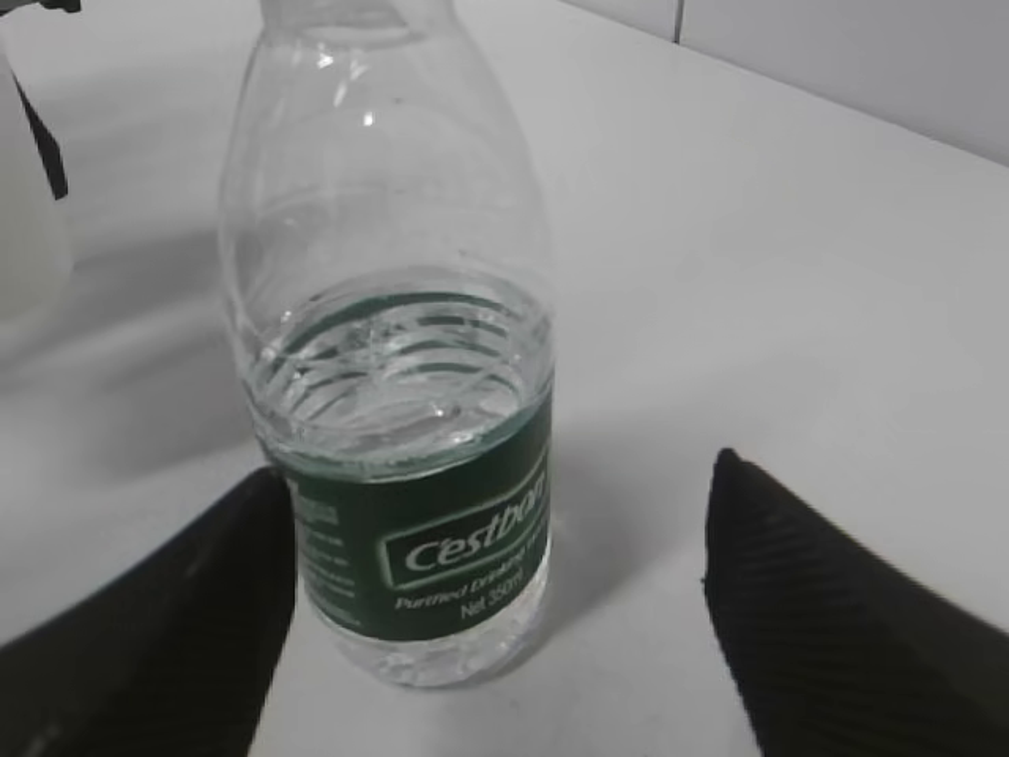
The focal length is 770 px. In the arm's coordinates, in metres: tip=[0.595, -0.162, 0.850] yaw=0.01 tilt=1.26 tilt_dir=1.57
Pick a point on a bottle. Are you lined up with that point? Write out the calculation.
Bottle: pixel (394, 158)
Where the gripper would land if it went straight down: (478, 745)
Error right in the image: about -0.048 m
Error up in the image: about 0.322 m
Image right, in the arm's axes = (cos(yaw), sin(yaw)) = (cos(0.01), sin(0.01)) = (1.000, 0.010)
Image up, in the arm's axes = (-sin(yaw), cos(yaw)) = (-0.010, 1.000)
Move = error right * image right + error up * image up = -0.048 * (1.000, 0.010) + 0.322 * (-0.010, 1.000) = (-0.051, 0.322) m
Goal = tip + move = (0.595, -0.162) + (-0.051, 0.322) = (0.544, 0.160) m
Length of the move = sqrt((-0.051)^2 + 0.322^2) = 0.326 m
Lined up (within 0.02 m)? 0.326 >= 0.02, so no
